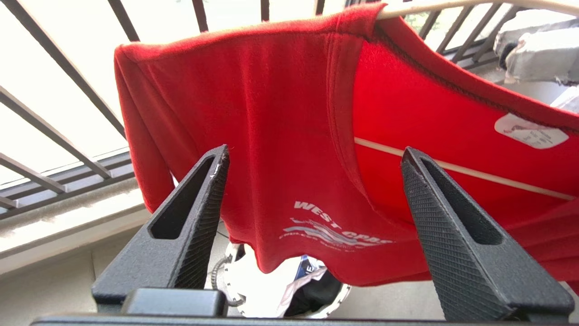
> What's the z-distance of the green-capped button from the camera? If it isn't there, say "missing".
missing
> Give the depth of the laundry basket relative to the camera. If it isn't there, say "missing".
Approximately 0.779 m
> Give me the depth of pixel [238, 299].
Approximately 0.788 m
